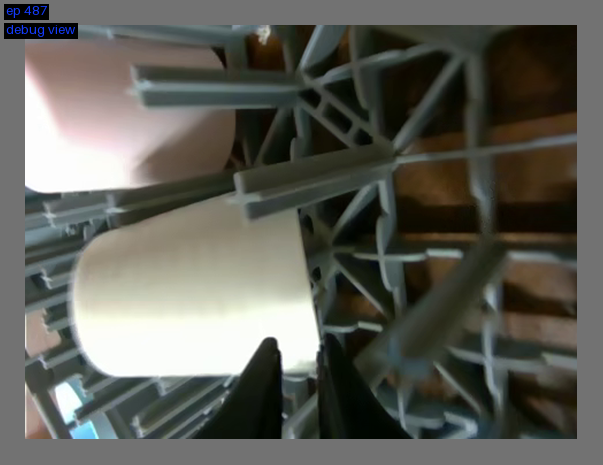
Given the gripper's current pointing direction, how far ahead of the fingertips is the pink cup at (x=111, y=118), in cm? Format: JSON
{"value_cm": 7}

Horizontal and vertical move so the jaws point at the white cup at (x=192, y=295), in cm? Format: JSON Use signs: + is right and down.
{"right_cm": -3, "down_cm": 0}

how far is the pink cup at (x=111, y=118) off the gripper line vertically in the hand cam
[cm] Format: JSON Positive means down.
{"down_cm": -5}

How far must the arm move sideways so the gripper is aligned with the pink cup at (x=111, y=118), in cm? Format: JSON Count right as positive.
{"right_cm": -7}

